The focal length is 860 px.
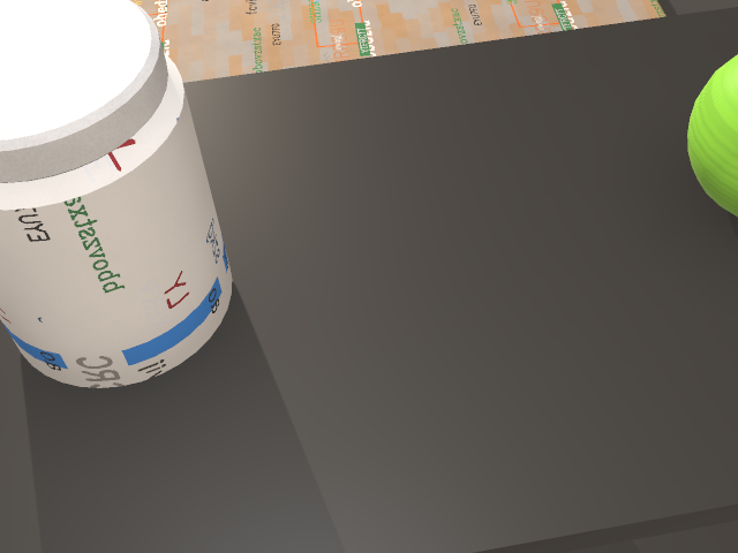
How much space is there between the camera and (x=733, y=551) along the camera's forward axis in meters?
0.509

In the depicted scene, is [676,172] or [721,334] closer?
[721,334]

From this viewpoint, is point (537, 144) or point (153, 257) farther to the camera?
point (537, 144)

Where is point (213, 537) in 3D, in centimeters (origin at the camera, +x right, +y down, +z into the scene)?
(-5.0, 8.3, 27.5)

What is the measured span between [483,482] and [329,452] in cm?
5.3

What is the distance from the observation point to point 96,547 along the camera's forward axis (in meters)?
0.274

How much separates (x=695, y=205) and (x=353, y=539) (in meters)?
0.200

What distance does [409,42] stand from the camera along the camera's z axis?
0.865 metres

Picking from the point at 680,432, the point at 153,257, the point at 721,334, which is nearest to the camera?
the point at 153,257

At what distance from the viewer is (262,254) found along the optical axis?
350 millimetres

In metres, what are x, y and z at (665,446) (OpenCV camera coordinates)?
(0.100, 0.057, 0.289)

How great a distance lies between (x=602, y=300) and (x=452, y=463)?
9.1cm

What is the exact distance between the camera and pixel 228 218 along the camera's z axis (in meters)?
0.364

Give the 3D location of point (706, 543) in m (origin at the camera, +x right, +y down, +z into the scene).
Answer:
(0.201, 0.159, 0.513)

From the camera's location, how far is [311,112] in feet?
1.331

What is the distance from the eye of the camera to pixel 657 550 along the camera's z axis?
1.679 feet

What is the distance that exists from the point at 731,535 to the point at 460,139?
1.007 ft

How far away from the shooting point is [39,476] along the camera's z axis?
0.291 meters

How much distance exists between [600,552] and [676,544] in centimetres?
4.6

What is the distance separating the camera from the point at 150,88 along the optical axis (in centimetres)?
24.3

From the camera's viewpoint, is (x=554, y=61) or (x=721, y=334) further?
(x=554, y=61)

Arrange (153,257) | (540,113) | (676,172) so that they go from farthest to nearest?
1. (540,113)
2. (676,172)
3. (153,257)

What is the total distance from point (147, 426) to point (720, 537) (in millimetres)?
374
